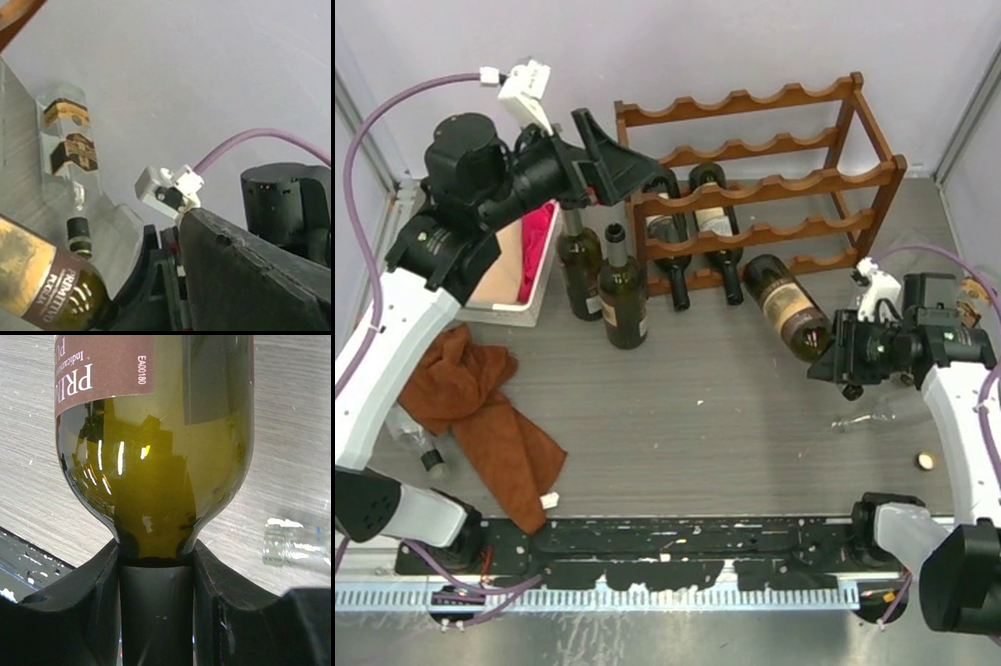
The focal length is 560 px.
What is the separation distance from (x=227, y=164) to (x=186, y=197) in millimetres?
365

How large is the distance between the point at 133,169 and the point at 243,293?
2.551 ft

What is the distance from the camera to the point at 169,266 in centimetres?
47.1

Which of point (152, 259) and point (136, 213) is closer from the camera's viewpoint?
point (152, 259)

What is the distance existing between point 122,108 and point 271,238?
1.375 ft

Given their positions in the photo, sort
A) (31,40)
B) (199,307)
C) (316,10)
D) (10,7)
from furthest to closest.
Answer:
(31,40), (316,10), (10,7), (199,307)

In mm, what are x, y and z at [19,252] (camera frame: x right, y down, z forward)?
(-121, 74, 456)

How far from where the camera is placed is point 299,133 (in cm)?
78.0

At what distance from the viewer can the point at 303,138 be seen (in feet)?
2.561

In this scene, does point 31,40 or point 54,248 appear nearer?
point 54,248

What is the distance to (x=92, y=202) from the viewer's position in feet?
2.777

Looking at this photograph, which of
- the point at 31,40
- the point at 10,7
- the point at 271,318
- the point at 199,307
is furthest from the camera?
the point at 31,40

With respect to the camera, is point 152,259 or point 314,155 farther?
point 314,155

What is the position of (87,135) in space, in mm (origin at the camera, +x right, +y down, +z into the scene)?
(-114, -44, 812)

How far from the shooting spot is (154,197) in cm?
47.8

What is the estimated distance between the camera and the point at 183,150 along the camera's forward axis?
33.37 inches

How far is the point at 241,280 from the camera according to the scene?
11.2 centimetres

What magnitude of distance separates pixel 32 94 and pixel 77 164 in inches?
6.95

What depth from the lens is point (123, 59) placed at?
2.699 ft

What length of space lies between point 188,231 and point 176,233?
0.360 metres

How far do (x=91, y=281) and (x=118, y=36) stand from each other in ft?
1.417

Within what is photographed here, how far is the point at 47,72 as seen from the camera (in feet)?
2.857

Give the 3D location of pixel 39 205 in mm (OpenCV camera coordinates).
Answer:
(-174, 57, 755)
